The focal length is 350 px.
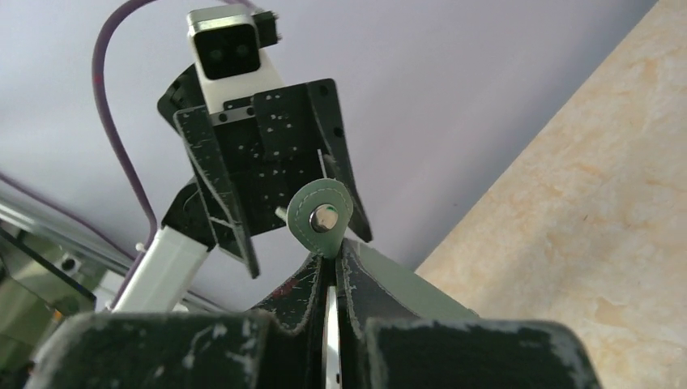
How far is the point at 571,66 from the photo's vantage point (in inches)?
25.43

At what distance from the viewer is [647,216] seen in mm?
400

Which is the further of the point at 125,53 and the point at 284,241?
the point at 284,241

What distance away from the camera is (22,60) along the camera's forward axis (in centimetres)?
58.5

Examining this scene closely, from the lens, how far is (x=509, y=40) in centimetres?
62.4

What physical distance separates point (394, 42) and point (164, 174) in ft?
1.62

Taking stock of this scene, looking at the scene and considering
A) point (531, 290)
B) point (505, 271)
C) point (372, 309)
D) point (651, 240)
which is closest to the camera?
point (372, 309)

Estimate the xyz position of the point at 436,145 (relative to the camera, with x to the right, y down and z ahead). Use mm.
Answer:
(182, -101, 691)

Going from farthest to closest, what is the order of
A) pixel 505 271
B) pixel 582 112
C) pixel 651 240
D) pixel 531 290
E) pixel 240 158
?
pixel 582 112, pixel 505 271, pixel 531 290, pixel 651 240, pixel 240 158

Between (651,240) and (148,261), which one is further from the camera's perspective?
(651,240)

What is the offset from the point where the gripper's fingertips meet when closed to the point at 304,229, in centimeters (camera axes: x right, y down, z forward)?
(-1.0, -0.9, -2.9)

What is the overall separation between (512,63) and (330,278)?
0.67 meters

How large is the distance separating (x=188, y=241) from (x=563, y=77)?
2.291 feet

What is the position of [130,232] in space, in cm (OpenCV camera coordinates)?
(-44.0, 7.2, 71.5)

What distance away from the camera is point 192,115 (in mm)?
228

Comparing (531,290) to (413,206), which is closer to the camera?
(531,290)

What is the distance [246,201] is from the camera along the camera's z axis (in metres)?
0.26

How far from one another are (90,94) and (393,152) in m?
0.56

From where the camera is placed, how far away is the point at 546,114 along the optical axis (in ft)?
2.22

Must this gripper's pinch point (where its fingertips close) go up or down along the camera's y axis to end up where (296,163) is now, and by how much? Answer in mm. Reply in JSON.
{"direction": "up", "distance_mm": 46}

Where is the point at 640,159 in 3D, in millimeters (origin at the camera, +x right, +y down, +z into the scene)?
(380, -48, 444)

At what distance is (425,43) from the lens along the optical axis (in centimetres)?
61.9

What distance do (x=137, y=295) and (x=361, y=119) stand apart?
0.46 meters

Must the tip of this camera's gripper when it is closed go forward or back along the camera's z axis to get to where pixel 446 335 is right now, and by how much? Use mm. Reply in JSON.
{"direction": "back", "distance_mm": 116}

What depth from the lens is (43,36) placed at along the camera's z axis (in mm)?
572

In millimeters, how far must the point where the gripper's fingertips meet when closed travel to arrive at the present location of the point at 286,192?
124

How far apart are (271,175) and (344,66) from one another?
0.43 m
